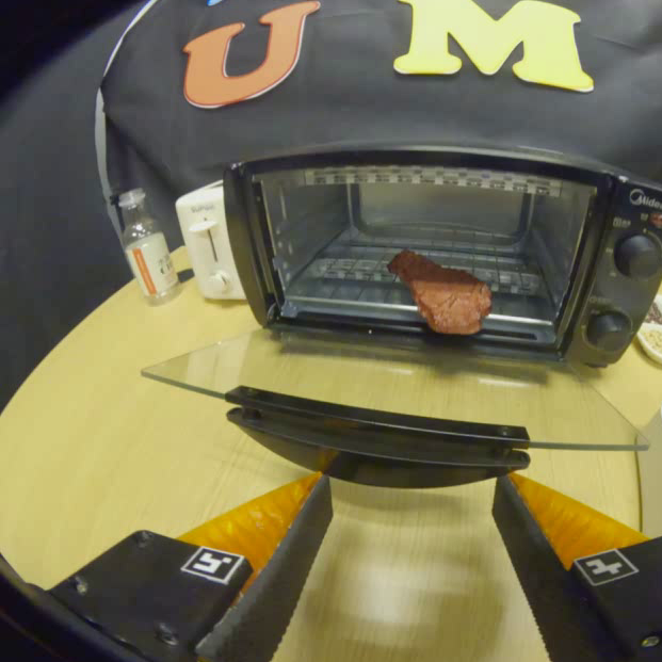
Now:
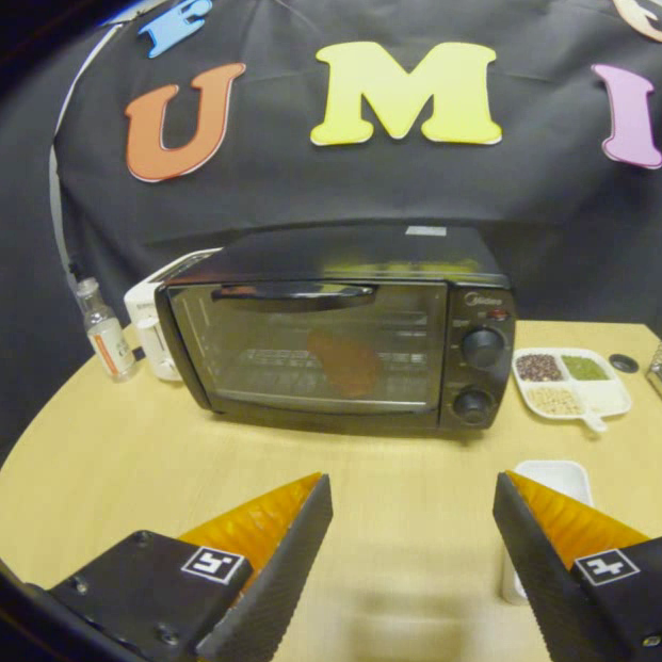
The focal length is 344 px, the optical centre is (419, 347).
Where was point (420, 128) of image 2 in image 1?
[511, 68]
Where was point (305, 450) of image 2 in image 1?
[389, 376]
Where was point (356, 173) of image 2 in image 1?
[441, 103]
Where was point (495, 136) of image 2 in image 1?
[587, 85]
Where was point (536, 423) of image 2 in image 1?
[651, 367]
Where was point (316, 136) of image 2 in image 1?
[399, 65]
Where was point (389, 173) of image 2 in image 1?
[477, 106]
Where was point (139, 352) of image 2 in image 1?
[185, 273]
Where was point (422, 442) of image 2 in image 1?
[538, 372]
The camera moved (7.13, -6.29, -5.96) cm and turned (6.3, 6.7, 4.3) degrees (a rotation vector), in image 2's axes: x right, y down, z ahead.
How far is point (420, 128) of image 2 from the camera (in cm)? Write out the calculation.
In image 1: (511, 68)
Lens distortion: too large to triangulate
Depth by eye ≈ 50.8 cm
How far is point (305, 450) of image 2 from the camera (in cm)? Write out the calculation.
In image 1: (389, 376)
Lens distortion: too large to triangulate
Depth by eye ≈ 34.7 cm
